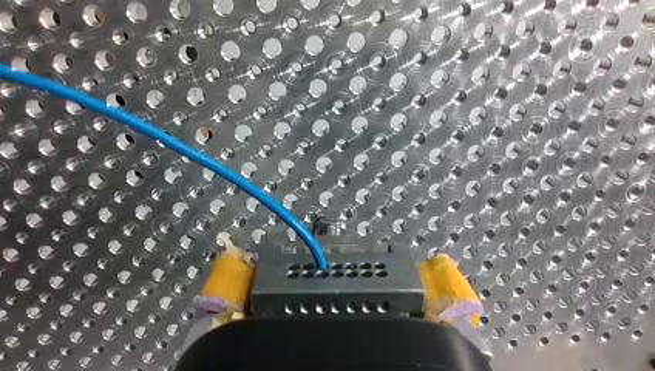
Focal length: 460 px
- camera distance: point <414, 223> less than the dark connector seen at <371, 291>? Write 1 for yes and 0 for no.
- 0
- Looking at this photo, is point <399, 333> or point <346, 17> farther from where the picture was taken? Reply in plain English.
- Point <346, 17> is more distant.
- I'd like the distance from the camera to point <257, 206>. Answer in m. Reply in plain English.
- I'd say 0.257 m.
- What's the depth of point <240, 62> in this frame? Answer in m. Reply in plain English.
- Estimated at 0.225 m.
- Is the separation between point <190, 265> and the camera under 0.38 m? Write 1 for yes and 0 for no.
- 1
